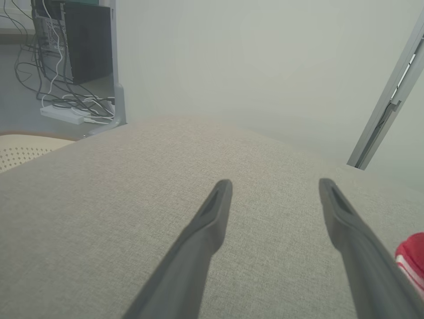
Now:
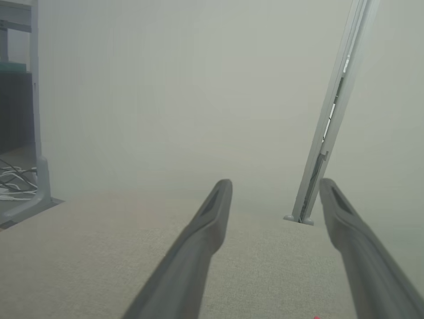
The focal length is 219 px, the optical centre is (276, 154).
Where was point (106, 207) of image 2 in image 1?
[184, 125]
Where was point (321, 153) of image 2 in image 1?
[391, 102]
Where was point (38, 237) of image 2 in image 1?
[132, 138]
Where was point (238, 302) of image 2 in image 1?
[312, 219]
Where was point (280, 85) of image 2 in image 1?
[358, 20]
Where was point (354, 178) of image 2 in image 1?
[423, 136]
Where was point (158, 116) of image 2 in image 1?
[224, 49]
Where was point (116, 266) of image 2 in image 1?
[201, 170]
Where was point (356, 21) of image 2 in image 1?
out of view
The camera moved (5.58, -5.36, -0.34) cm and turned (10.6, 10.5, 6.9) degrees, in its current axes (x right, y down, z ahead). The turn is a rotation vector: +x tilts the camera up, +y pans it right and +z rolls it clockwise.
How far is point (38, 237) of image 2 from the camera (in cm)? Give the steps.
In image 1: (132, 138)
Lens distortion: too large to triangulate
Estimated depth ≈ 29.9 cm
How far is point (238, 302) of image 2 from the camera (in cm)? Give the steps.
In image 1: (312, 219)
Lens distortion: small
Corrected for the turn = (312, 219) rotated by (-10.6, -10.5, -6.9) degrees = (283, 262)
Disparity in x = 283 - 238 = 45 px
Pixels from centre = 283 - 276 = 7 px
Depth = (focal length * move right - pixels from centre * move ahead) / disparity = (219 * 5.58 - 7 * (-0.34)) / 45 = (1222.02 - (-2.38)) / 45 = 1224.4 / 45 = 27.2 cm
